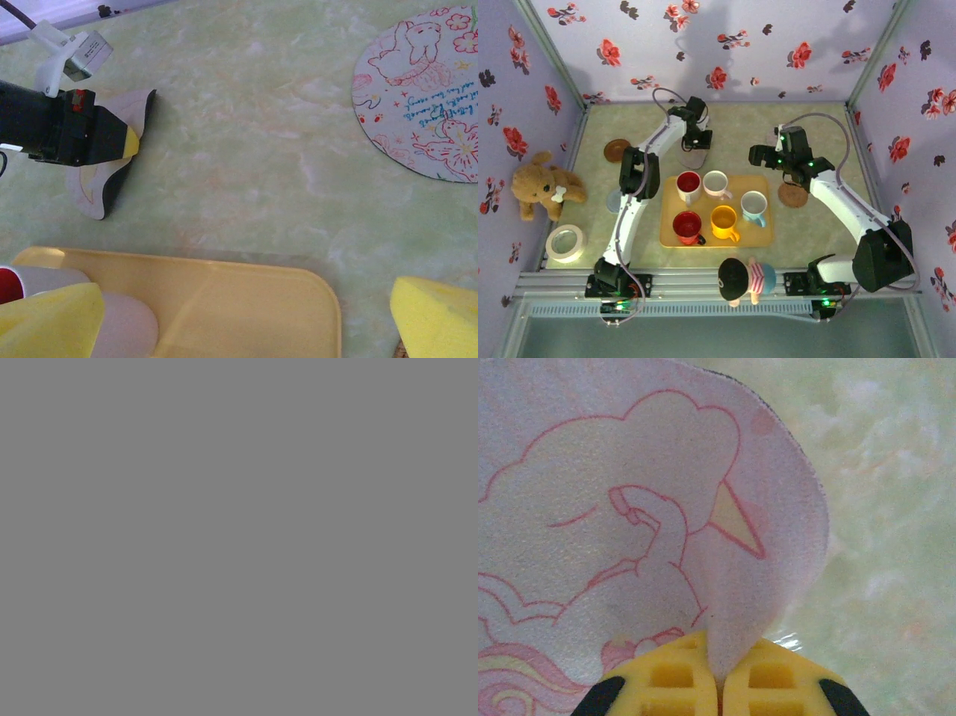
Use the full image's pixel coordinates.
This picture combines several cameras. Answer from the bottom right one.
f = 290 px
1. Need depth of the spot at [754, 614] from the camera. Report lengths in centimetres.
Around 7.5 centimetres.
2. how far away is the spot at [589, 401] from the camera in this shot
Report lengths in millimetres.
Approximately 84 millimetres.
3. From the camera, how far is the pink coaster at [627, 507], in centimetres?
9.2 centimetres or so.
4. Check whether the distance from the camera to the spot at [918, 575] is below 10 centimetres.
No
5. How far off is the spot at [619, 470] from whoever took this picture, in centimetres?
About 8.9 centimetres.
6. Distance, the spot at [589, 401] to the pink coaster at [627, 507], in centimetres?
About 3.3 centimetres apart.
